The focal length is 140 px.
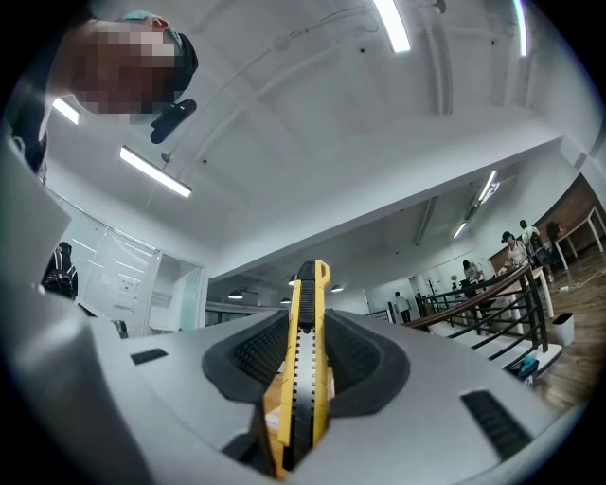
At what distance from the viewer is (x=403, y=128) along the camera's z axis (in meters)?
1.668

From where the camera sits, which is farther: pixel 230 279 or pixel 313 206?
pixel 230 279

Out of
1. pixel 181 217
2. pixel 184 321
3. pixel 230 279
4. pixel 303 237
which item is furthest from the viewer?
pixel 230 279

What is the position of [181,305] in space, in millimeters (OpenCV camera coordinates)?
(-2956, 1533, 2639)

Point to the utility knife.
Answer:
[306,370]

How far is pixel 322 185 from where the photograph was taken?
81.49 inches

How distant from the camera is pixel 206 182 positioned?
2.514m

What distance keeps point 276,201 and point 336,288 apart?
5.052m

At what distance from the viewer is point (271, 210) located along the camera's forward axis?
249.8 centimetres

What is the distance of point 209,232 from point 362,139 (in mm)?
3803

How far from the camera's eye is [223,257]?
278.7cm

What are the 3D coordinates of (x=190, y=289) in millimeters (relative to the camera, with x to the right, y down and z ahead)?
(-2535, 1065, 2614)

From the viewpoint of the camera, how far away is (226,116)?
5.461 feet

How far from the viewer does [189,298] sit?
8.251 ft

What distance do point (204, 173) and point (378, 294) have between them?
8132 millimetres

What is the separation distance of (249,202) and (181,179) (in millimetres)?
1571

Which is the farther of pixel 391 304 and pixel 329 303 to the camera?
pixel 329 303

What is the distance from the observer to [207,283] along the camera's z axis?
2.649 metres
